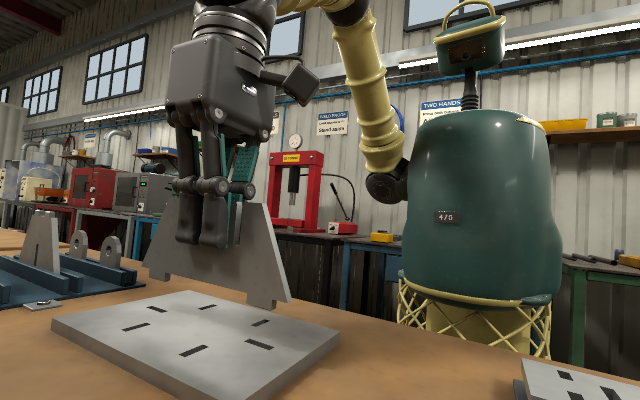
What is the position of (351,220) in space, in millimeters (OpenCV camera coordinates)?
(239, 155, 2300)

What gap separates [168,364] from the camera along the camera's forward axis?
190 millimetres

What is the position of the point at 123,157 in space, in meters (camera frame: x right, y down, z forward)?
(-2.756, -0.596, 4.258)

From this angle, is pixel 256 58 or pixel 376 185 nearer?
pixel 256 58

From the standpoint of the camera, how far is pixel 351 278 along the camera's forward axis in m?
2.476

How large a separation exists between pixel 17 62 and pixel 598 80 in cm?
987.1

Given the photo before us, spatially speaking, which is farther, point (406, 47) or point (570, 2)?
point (406, 47)

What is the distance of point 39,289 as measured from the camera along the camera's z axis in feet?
1.115

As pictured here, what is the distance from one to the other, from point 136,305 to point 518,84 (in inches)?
96.09

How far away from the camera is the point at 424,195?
2.549ft

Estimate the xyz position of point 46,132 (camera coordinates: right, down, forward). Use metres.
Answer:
(-4.977, -1.228, 5.525)

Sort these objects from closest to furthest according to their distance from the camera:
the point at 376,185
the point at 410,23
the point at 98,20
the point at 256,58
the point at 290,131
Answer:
the point at 256,58
the point at 376,185
the point at 410,23
the point at 290,131
the point at 98,20

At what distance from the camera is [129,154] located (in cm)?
419.1

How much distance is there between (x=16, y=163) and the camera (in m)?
4.842

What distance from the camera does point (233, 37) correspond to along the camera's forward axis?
24.5 cm

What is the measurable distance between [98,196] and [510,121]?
4.122 metres

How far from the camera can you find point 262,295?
0.227 meters

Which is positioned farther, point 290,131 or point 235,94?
point 290,131

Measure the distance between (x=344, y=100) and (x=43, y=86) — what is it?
6.493 m

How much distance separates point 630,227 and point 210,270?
91.45 inches

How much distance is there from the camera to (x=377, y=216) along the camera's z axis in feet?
7.904

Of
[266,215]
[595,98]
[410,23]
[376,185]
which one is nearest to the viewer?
[266,215]

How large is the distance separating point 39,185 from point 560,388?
6.157 metres
